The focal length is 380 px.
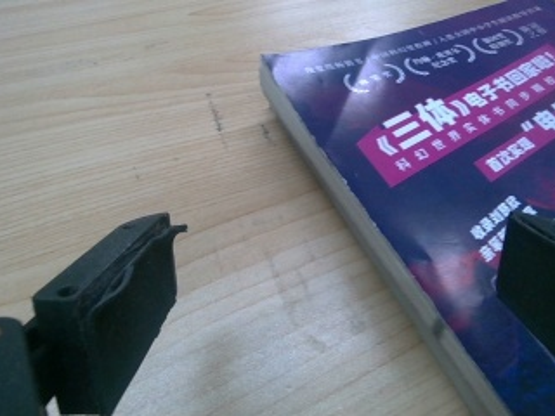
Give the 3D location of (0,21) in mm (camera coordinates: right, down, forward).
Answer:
(-172, -116, 241)

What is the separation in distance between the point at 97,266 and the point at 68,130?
14.6 centimetres

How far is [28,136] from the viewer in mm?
187

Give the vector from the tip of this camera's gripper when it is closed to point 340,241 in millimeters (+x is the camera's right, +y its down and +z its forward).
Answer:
(11, 6, 40)

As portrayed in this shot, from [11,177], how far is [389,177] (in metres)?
0.164

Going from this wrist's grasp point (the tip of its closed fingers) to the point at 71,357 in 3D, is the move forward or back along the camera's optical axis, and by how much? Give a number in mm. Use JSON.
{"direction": "back", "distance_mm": 51}

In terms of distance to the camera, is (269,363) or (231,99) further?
(231,99)

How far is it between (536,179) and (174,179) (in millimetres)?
149

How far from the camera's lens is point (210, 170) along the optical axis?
0.174 m

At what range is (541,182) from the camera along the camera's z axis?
137mm

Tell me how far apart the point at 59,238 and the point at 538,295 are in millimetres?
164

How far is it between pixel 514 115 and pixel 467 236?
71 mm

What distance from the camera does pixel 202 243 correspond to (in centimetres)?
15.4

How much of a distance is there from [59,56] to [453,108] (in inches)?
8.49

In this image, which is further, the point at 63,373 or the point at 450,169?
the point at 450,169

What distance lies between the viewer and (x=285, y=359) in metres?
0.128

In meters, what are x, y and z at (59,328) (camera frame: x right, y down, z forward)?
(-0.034, 0.019, 0.060)

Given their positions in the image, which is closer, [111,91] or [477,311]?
[477,311]

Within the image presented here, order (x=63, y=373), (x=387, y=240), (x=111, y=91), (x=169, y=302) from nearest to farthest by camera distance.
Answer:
(x=63, y=373), (x=169, y=302), (x=387, y=240), (x=111, y=91)

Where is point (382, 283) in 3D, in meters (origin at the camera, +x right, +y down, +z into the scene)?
(0.040, 0.029, 0.143)

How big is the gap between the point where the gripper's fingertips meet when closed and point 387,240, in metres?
0.023

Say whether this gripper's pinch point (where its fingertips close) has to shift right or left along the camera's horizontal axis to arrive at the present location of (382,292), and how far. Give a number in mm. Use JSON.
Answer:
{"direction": "right", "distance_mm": 25}

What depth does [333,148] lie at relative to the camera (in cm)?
14.3

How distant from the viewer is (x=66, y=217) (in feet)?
0.529

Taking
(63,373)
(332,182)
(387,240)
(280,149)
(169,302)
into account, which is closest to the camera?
(63,373)

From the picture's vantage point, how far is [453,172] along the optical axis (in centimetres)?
13.8

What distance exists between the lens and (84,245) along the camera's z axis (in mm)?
154
